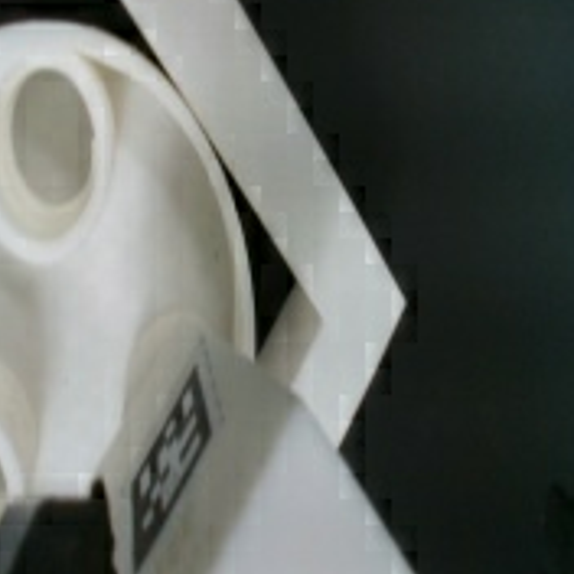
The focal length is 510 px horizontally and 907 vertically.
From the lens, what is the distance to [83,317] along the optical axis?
0.508ft

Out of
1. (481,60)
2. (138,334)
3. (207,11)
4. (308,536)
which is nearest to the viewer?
(308,536)

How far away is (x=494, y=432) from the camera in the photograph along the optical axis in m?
0.214

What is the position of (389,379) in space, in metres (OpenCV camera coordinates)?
(0.039, 0.020, 0.197)

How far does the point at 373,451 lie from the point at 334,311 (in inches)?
2.31

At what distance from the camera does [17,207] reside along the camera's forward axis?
133mm

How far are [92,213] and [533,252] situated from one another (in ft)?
0.547

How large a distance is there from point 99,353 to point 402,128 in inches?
4.37

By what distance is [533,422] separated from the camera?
0.719 ft

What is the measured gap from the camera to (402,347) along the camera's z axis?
0.197m

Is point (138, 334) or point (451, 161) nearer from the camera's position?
point (138, 334)

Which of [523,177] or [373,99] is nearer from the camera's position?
[373,99]

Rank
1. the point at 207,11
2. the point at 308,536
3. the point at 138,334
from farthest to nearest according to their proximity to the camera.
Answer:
the point at 138,334
the point at 207,11
the point at 308,536

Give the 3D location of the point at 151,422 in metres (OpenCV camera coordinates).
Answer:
(-0.031, 0.017, 0.118)

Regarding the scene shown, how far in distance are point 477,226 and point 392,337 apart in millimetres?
41

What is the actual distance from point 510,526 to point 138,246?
0.169 meters

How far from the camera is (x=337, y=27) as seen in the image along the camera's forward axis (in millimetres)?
173

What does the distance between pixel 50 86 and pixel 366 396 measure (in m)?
0.122

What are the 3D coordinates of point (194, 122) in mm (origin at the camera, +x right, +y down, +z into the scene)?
(-24, -24, 134)

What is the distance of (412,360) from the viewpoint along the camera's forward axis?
19.9 centimetres

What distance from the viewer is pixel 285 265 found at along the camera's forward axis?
0.584 ft

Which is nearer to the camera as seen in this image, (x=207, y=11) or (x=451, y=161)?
(x=207, y=11)

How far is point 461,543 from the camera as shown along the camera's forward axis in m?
0.218
